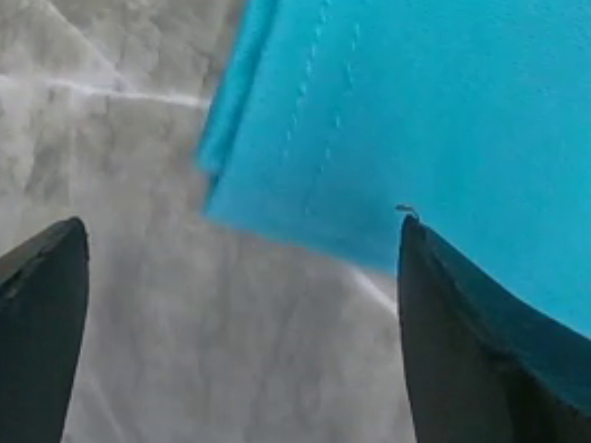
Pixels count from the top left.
- Where along the depth axis is the point at [308, 79], counting from the camera? Give it in centimeters. No need to be exact.
- The camera is separated from the point at [308, 79] by 16 cm.
- How much greater is the camera distance to the point at [556, 121] than to the point at [534, 379]? Give it in centimeters. No need to be exact.
- Seen from the camera, the point at [556, 121] lies further off than the point at [534, 379] by about 8 cm.
- Which is farther from the spot the photo was taken from, the point at [543, 105] or the point at [101, 388]?
- Of the point at [543, 105] and the point at [101, 388], the one sitting further away is the point at [101, 388].
- Estimate, in the real 3D scene, the distance from the point at [346, 290] to the point at [543, 105]. Give it in centimeters. No need to be exact.
- A string stretched from the point at [346, 290] to the point at [543, 105] would measure 6 cm.
- Depth reading at the point at [25, 43]? Give it in centimeters. No need to be exact.
- The point at [25, 43] has a depth from the camera of 17 cm.
- Estimate the distance from the camera to the point at [346, 290]. Give it in centimeters. No need to be exact.
- From the viewpoint of this photo, the point at [346, 290] is 19 cm away.
- How far apart, point to point, are the point at [534, 379] and the point at [25, 43]? Give it in centimeters. No need to be exact.
- Going straight from the point at [534, 379] to the point at [25, 43] covers 12 cm.
